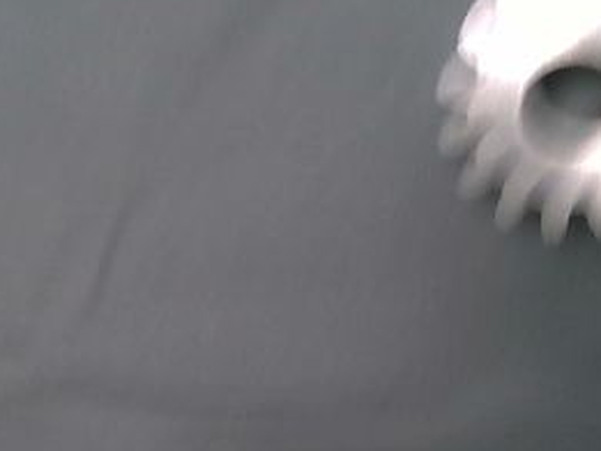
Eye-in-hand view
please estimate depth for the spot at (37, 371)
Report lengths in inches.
The camera is 8.0 inches from the spot at (37, 371).
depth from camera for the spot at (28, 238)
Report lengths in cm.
About 19.6 centimetres from the camera.
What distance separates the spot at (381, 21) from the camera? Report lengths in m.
About 0.172 metres.
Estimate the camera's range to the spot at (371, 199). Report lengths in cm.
Close to 17.9 centimetres.
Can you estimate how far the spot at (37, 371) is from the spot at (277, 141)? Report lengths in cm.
I get 7.9 centimetres.
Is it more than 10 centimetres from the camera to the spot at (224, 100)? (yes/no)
Yes.
